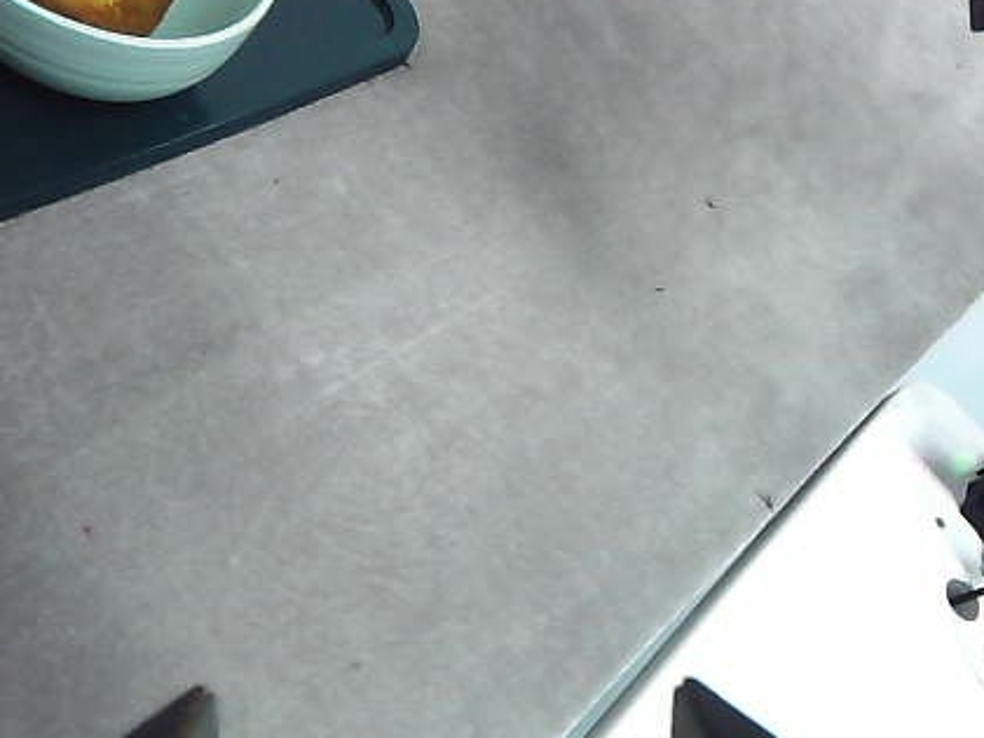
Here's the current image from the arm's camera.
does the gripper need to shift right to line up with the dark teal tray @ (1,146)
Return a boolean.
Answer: False
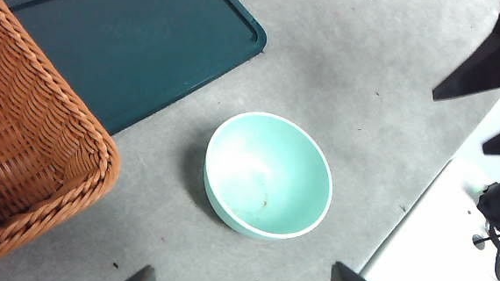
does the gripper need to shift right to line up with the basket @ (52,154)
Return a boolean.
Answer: False
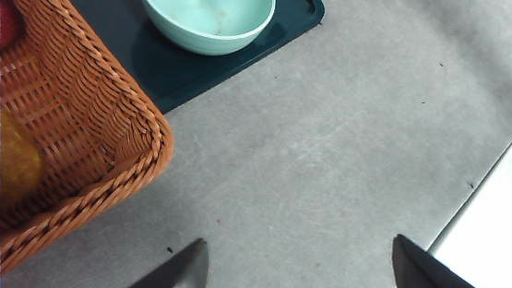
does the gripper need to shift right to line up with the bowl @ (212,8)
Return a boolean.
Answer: False
